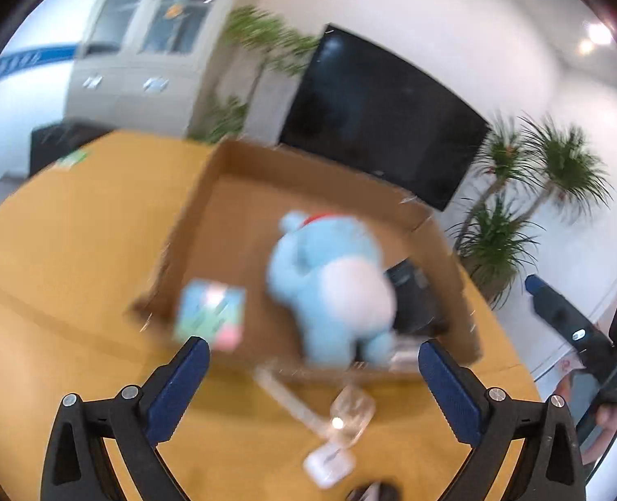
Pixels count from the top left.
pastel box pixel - (x=211, y=312)
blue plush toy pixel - (x=331, y=285)
